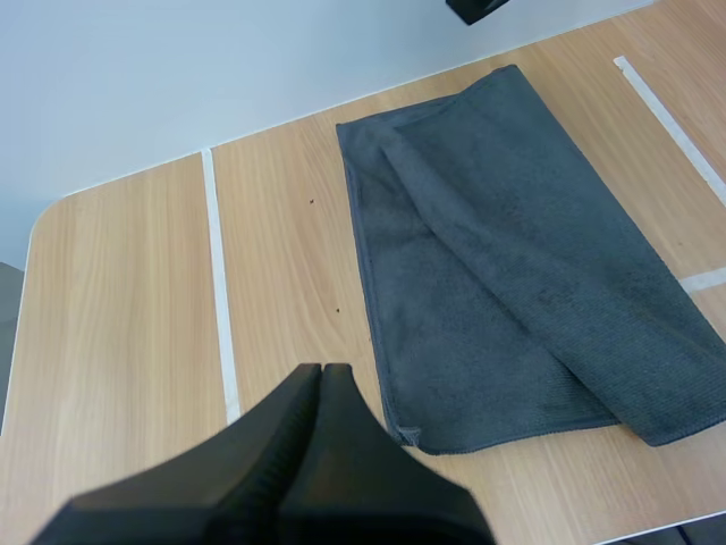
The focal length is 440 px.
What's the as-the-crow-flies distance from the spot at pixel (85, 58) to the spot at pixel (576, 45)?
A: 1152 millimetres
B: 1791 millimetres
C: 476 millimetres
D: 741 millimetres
C
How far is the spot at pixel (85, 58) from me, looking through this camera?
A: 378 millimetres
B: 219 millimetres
A
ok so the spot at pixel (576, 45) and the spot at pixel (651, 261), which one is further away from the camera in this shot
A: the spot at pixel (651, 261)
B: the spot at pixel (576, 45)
B
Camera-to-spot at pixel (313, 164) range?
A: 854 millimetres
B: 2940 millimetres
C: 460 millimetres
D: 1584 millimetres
C
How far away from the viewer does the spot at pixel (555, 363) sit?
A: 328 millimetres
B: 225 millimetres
A
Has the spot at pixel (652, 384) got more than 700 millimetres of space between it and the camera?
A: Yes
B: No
B
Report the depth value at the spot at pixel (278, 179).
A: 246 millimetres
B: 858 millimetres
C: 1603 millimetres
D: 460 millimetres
D
